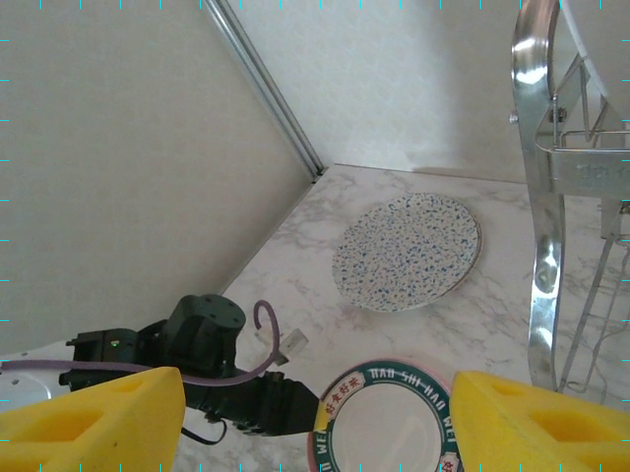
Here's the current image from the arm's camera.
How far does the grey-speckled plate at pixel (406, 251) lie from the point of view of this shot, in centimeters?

65.7 cm

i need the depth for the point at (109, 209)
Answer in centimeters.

72.2 cm

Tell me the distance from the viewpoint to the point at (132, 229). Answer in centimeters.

75.8 cm

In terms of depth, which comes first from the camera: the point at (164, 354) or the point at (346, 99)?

the point at (164, 354)

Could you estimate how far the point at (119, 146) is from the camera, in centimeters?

71.1 cm

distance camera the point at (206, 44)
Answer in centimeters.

78.8 cm

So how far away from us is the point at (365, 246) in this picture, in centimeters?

70.9 cm

